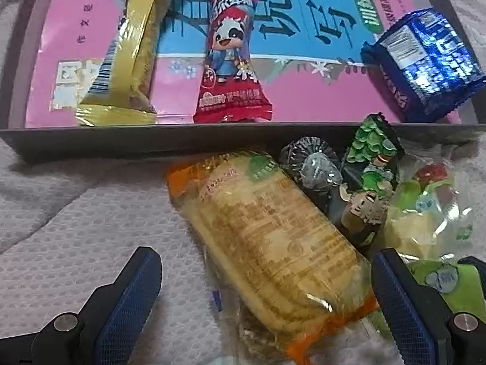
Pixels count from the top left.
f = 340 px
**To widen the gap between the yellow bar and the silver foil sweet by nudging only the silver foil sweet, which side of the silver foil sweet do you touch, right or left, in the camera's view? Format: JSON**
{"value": "left"}

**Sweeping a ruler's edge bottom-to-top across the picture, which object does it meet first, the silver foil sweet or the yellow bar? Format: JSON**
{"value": "the silver foil sweet"}

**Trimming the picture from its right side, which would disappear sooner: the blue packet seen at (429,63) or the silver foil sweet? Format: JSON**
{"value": "the blue packet"}

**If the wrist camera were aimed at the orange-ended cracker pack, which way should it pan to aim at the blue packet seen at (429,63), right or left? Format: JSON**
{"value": "right"}

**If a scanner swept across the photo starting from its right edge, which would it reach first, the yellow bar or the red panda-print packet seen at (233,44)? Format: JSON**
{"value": "the red panda-print packet"}

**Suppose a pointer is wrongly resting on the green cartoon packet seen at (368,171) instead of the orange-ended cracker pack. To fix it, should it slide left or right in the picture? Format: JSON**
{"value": "left"}

